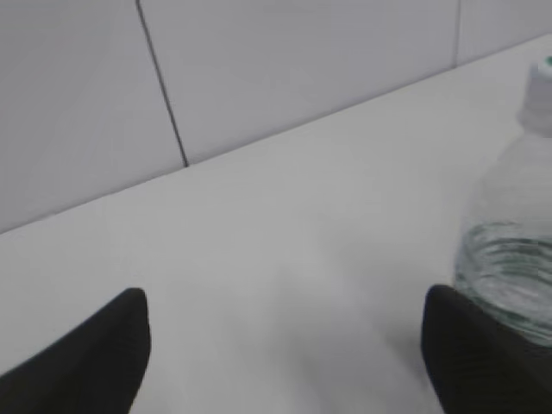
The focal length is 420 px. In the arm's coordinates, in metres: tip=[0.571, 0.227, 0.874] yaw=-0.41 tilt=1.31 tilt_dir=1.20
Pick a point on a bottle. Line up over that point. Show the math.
Bottle: at (513, 250)
Where the gripper would land: below the picture
Gap right in the picture ≈ 0.082 m
Gap up in the picture ≈ 0.039 m
Picture right, in the arm's axes = (cos(yaw), sin(yaw)) = (cos(-0.41), sin(-0.41)) = (0.917, -0.399)
Picture up, in the arm's axes = (-sin(yaw), cos(yaw)) = (0.399, 0.917)
Move = gap right · picture right + gap up · picture up = 0.082 · (0.917, -0.399) + 0.039 · (0.399, 0.917) = (0.091, 0.003) m
New position = tip + move = (0.571, 0.227) + (0.091, 0.003) = (0.662, 0.230) m
Distance to move = √(0.091² + 0.003²) = 0.091 m
Lined up to begin with (within 0.02 m)? 0.091 ≥ 0.02, so no
